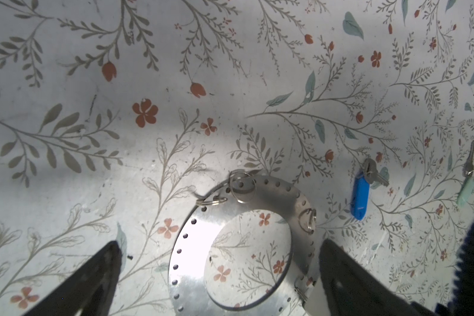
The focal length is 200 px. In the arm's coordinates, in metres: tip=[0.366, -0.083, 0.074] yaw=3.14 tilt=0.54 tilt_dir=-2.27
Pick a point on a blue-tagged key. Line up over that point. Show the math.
Blue-tagged key: at (360, 196)
Where the gripper would land: (188, 204)
Offset right in the picture ≈ 0.187 m
Offset up in the picture ≈ -0.018 m (as if seen from straight overhead; perspective puts the point's pixel above the landing spot)
Picture right, in the arm's axes = (cos(yaw), sin(yaw)) = (cos(3.14), sin(3.14)) = (-1.000, 0.002)
Picture up, in the arm's axes = (-sin(yaw), cos(yaw)) = (-0.002, -1.000)
Move = offset right × picture right + offset up × picture up = 0.187 × (-1.000, 0.002) + (-0.018) × (-0.002, -1.000) = (-0.187, 0.018) m
Goal = tip + move = (0.366, -0.083) + (-0.187, 0.018) = (0.179, -0.065) m
Distance to move = √((-0.187)² + 0.018²) = 0.188 m
Lined up before moving (within 0.02 m)? 0.188 ≥ 0.02, so no
